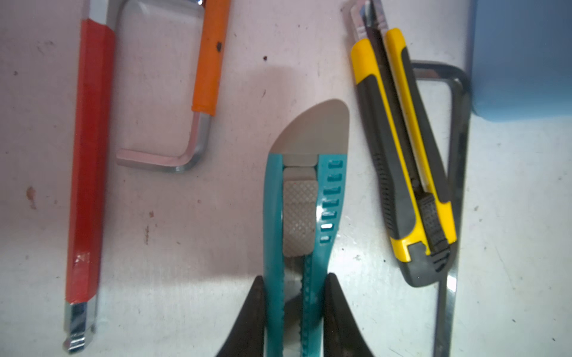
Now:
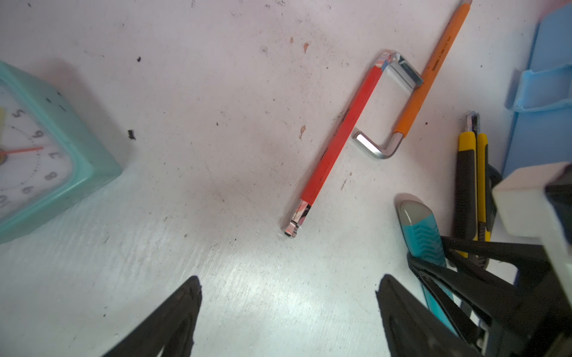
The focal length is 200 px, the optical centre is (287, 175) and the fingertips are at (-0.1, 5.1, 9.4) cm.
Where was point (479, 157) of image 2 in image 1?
[397, 76]
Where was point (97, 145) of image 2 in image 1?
out of view
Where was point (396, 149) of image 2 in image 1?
[203, 142]
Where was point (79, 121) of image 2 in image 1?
out of view
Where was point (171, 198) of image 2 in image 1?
out of view
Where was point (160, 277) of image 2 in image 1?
out of view
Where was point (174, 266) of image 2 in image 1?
out of view
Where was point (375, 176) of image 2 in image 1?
[199, 197]
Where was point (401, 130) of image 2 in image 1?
[200, 106]
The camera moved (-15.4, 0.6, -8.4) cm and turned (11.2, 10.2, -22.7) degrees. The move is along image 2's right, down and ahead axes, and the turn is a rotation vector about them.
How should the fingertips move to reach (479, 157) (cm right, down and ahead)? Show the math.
Match in image 1: (397, 76)
Lens distortion: small
With the camera's turn undone = (397, 76) rotated by (-11.2, -10.2, 22.7) degrees = (369, 162)
Disparity in x = 369 - 479 = -110 px
Pixels from centre = 369 - 287 = 82 px
Depth = (focal length · move right - pixels from centre · move ahead) / disparity = (200 · (-15.4) - 82 · (-8.4)) / (-110) = (-3080 - (-688.8)) / (-110) = -2391.2 / (-110) = 21.7 cm
Right of the camera ≈ 20.8 cm
Down from the camera ≈ -1.8 cm
From the fingertips = (right, down, depth) - fingertips = (20.8, -1.8, 21.7) - (-0.1, 5.1, 9.4) = (20.9, -6.9, 12.3) cm
Between the fingers? no
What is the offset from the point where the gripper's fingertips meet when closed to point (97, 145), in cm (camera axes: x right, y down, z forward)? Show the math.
Match in image 1: out of view, so can't triangulate
Estimated depth ≈ 11.4 cm
Right of the camera = (x - centre x) · depth / focal length = (97 - 287) · 11.4 / 200 = -10.8 cm
Down from the camera = (y - centre y) · depth / focal length = (145 - 175) · 11.4 / 200 = -1.7 cm
From the fingertips = (right, down, depth) - fingertips = (-10.8, -1.7, 11.4) - (-0.1, 5.1, 9.4) = (-10.7, -6.8, 2.0) cm
Between the fingers? no
